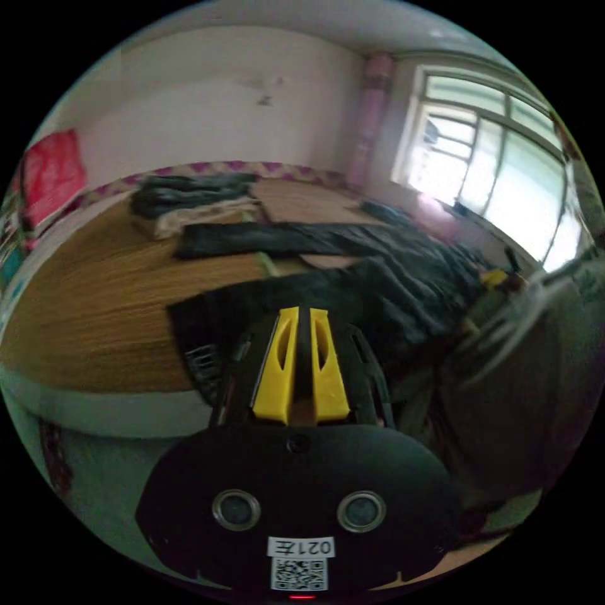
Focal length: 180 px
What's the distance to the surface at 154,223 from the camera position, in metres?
0.306 metres.

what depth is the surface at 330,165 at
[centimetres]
192.1 centimetres.

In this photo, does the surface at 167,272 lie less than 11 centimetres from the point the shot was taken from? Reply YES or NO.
NO.

